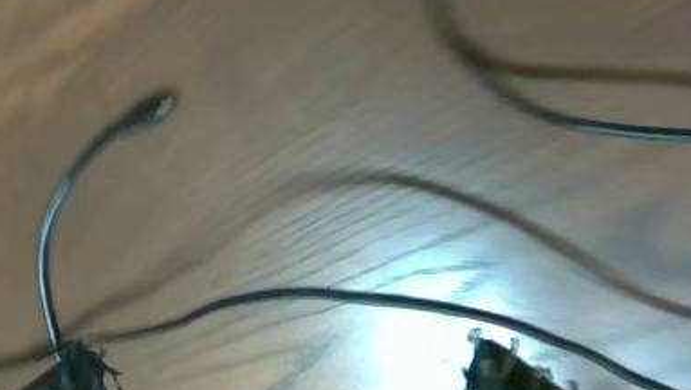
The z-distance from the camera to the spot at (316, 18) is 249 millimetres.
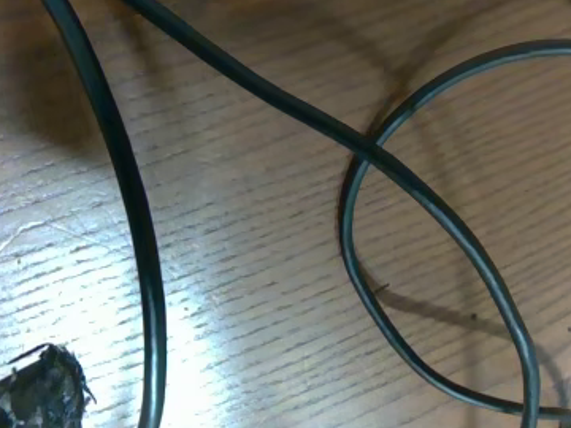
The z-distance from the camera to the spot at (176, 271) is 156 millimetres.
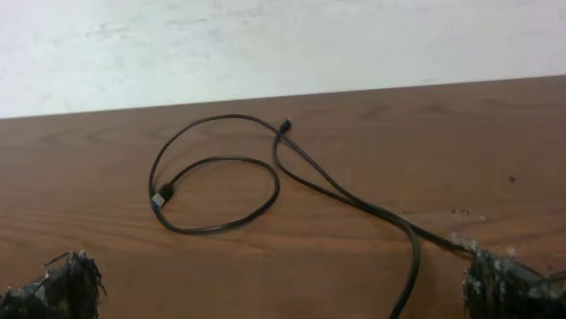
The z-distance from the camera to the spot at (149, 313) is 291 millimetres.
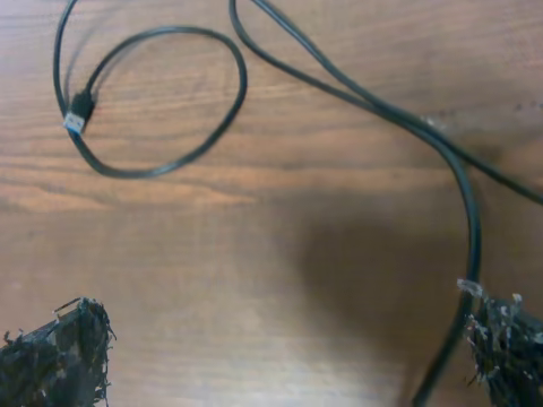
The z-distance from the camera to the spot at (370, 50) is 249 millimetres.
